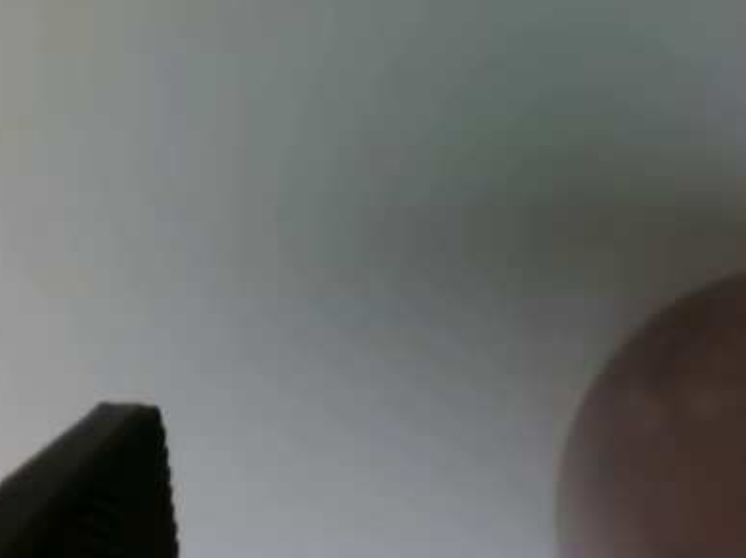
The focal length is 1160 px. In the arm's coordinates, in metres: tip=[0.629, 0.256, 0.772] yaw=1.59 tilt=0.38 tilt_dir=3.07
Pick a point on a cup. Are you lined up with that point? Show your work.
Cup: at (739, 451)
Going straight down, the gripper lands at: (517, 363)
Offset right in the picture ≈ 0.029 m
Offset up in the picture ≈ -0.011 m
Picture right, in the arm's axes = (cos(yaw), sin(yaw)) = (cos(1.59), sin(1.59)) = (-0.019, 1.000)
Picture up, in the arm's axes = (-sin(yaw), cos(yaw)) = (-1.000, -0.019)
Move = offset right × picture right + offset up × picture up = 0.029 × (-0.019, 1.000) + (-0.011) × (-1.000, -0.019) = (0.010, 0.029) m
New position = tip + move = (0.629, 0.256) + (0.010, 0.029) = (0.639, 0.285) m
Length of the move = √(0.010² + 0.029²) = 0.031 m
Lined up (within 0.02 m)? 0.031 ≥ 0.02, so no
